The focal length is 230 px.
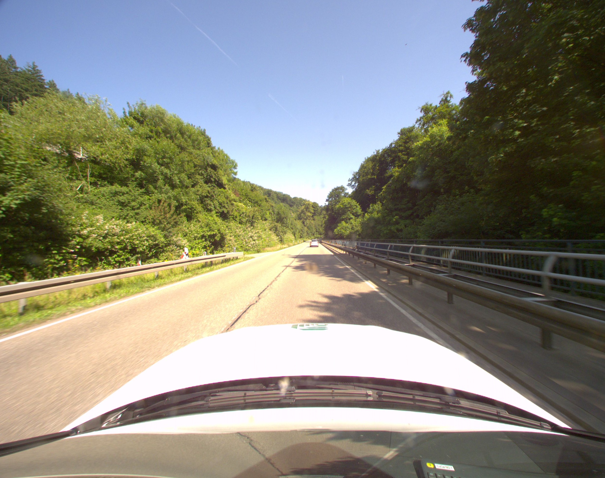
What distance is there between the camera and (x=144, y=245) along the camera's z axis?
1392 cm

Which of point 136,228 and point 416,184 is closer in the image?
point 136,228

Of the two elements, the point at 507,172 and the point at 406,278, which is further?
the point at 507,172

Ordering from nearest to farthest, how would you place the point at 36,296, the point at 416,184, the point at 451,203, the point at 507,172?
the point at 36,296 → the point at 507,172 → the point at 451,203 → the point at 416,184

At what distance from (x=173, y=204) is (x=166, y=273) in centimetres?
1203

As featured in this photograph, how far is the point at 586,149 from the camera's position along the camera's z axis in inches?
343

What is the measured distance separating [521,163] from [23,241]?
23.5 m

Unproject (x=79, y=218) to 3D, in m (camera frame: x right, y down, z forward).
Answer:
(-11.39, -0.94, 11.37)

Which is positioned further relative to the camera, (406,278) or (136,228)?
(136,228)

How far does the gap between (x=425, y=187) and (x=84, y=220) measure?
36.1 metres

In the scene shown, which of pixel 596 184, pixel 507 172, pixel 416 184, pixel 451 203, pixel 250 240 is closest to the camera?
pixel 596 184

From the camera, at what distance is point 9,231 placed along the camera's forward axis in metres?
8.29

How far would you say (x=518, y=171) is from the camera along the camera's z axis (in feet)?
39.9

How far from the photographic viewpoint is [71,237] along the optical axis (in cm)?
1141

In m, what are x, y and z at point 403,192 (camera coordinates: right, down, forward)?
(15.90, -7.33, 37.24)

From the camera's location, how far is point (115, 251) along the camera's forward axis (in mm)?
13194

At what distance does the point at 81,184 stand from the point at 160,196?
5.02m

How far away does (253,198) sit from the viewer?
42.0m

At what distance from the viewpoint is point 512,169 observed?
11599 mm

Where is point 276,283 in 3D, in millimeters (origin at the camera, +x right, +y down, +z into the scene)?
(-943, 1400, 7027)

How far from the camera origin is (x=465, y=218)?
17034 millimetres

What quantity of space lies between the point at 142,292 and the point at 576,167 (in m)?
15.9

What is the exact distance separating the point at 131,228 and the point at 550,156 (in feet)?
70.2
